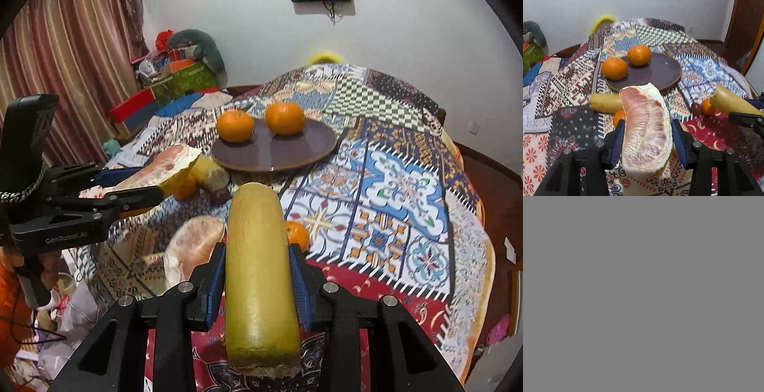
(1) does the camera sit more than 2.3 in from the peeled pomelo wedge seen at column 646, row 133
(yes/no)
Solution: Yes
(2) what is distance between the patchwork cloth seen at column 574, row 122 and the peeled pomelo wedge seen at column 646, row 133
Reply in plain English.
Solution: The vector from the patchwork cloth seen at column 574, row 122 to the peeled pomelo wedge seen at column 646, row 133 has a length of 6.5 in.
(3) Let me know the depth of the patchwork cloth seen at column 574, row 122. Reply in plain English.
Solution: The range from the camera to the patchwork cloth seen at column 574, row 122 is 7.6 in.
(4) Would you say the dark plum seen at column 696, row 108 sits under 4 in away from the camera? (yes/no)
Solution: No
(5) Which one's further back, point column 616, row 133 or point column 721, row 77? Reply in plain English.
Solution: When point column 616, row 133 and point column 721, row 77 are compared by camera distance, the farther is point column 721, row 77.
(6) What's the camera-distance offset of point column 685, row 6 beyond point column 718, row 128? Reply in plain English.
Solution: The additional distance from the camera to point column 685, row 6, beyond point column 718, row 128, is 38.4 in.
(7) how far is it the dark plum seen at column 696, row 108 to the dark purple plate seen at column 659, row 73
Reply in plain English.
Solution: The dark plum seen at column 696, row 108 and the dark purple plate seen at column 659, row 73 are 5.2 in apart.
